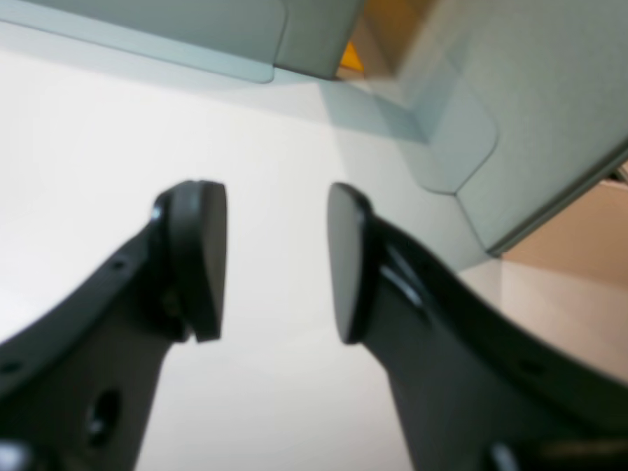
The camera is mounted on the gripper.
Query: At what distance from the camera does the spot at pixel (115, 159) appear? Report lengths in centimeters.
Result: roughly 38.4 centimeters
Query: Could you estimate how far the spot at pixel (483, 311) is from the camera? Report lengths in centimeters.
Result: roughly 7.1 centimeters
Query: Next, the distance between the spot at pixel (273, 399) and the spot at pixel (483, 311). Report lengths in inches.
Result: roughly 10.3 inches
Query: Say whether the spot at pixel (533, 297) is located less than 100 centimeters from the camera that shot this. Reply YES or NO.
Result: YES
